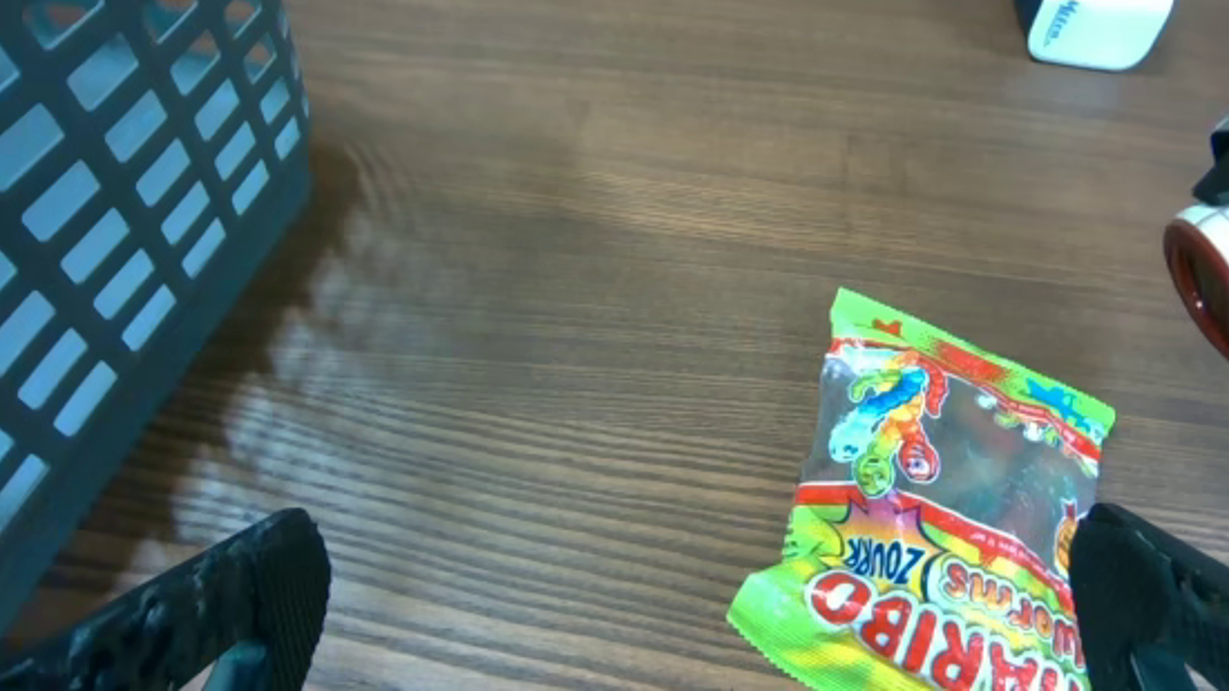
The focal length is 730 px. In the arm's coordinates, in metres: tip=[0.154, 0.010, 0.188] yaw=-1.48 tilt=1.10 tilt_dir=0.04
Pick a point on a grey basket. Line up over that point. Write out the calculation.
Grey basket: pixel (148, 108)
Spot straight below the gripper: below the image
Error right in the image ≈ -0.185 m
Error up in the image ≈ 0.166 m
Image right, in the arm's axes = (cos(yaw), sin(yaw)) = (cos(-1.48), sin(-1.48)) = (0.091, -0.996)
Image up, in the arm's axes = (-sin(yaw), cos(yaw)) = (0.996, 0.091)
Move = error right × image right + error up × image up = -0.185 × (0.091, -0.996) + 0.166 × (0.996, 0.091) = (0.149, 0.199) m
Target = tip + move = (0.154, 0.010) + (0.149, 0.199) = (0.303, 0.209) m
Length of the move = √(0.149² + 0.199²) = 0.249 m
Already lined up (within 0.02 m)? 0.249 ≥ 0.02, so no
